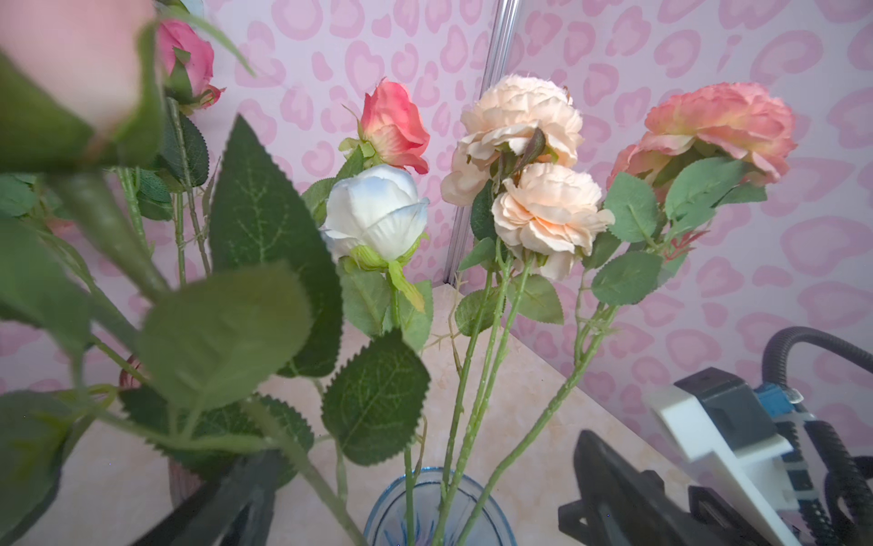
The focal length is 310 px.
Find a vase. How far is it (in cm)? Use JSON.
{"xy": [386, 524], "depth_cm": 20.6}
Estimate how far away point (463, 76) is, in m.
0.641
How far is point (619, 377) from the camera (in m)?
0.618
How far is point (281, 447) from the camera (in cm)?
10.3
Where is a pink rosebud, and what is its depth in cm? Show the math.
Position in the image: (392, 128)
Edges: (372, 145), (420, 117)
Apparent span = √((420 - 372)² + (145 - 117)²) = 56 px
Real span ≈ 4.7 cm
Distance from the camera = focal length × real span / apparent span = 310 × 4.7 / 56 = 26.0 cm
